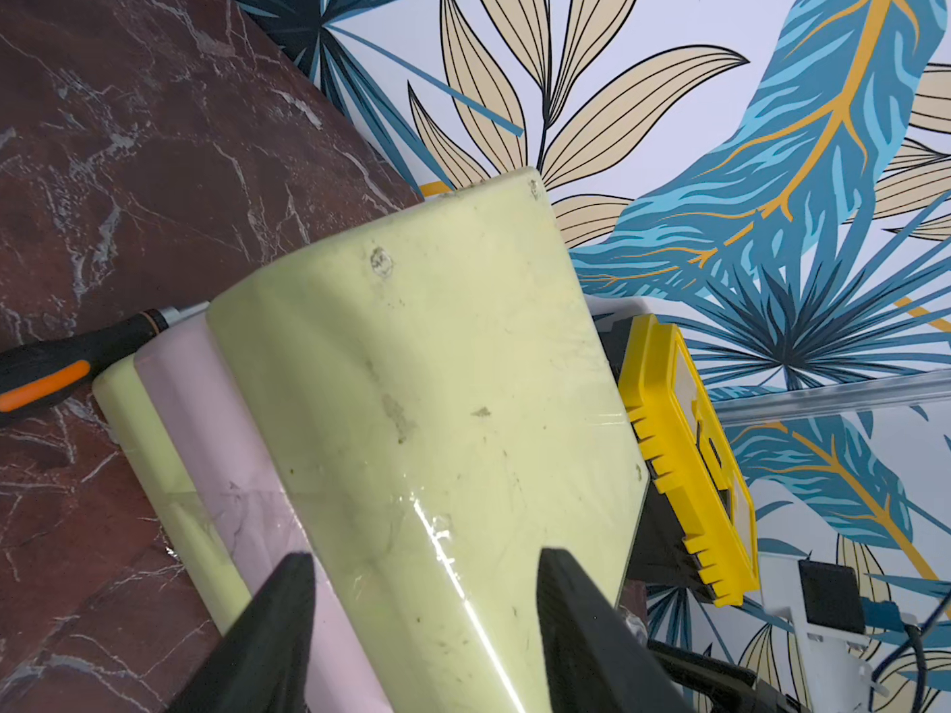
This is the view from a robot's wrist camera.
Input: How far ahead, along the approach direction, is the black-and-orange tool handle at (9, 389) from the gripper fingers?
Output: Approximately 11.9 cm.
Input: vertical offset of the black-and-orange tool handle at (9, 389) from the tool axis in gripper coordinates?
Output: You'd move 4.3 cm down.
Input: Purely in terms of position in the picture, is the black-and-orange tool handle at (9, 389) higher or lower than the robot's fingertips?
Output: The black-and-orange tool handle at (9, 389) is higher in the picture.
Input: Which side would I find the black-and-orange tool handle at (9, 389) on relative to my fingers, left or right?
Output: My answer: left.
